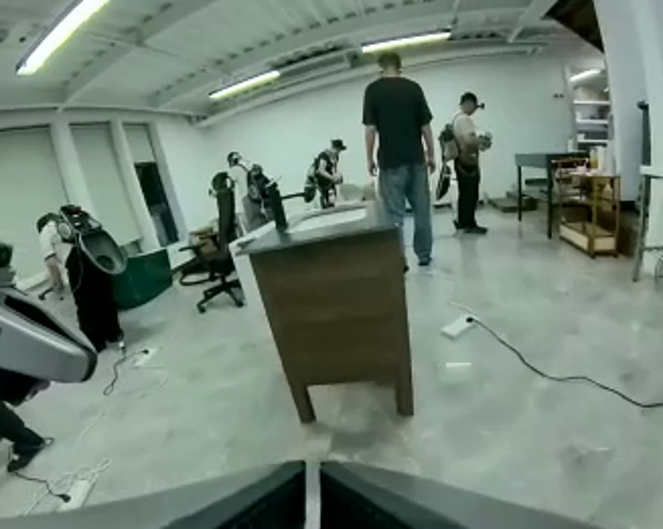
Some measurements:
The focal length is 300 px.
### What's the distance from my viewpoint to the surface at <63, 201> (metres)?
3.022 m

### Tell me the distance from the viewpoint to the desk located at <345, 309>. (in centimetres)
96.1 cm

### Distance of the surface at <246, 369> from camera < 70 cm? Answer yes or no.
no

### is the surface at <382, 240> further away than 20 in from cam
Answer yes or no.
yes

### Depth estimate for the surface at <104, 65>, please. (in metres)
2.493 m

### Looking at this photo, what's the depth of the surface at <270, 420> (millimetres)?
1184 mm

